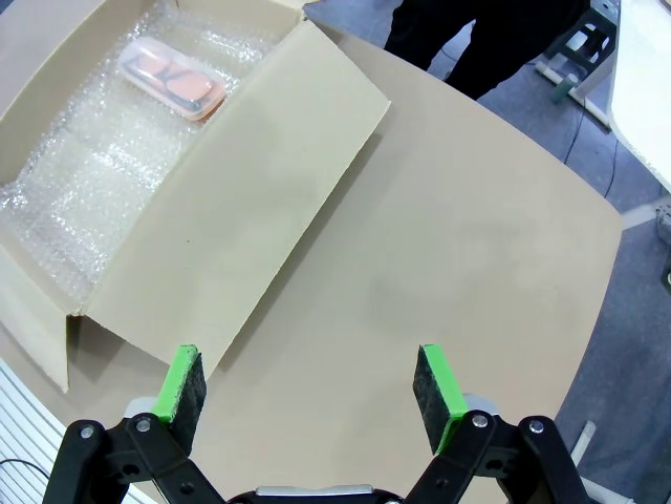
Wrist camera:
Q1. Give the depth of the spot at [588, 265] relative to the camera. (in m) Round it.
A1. 0.40 m

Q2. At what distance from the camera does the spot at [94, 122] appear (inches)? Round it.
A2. 15 in

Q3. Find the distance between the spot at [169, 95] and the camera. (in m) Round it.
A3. 0.38 m

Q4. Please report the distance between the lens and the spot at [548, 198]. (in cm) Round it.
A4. 41 cm

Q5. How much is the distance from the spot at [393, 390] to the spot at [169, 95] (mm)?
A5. 403 mm

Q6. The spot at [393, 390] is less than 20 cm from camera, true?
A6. No

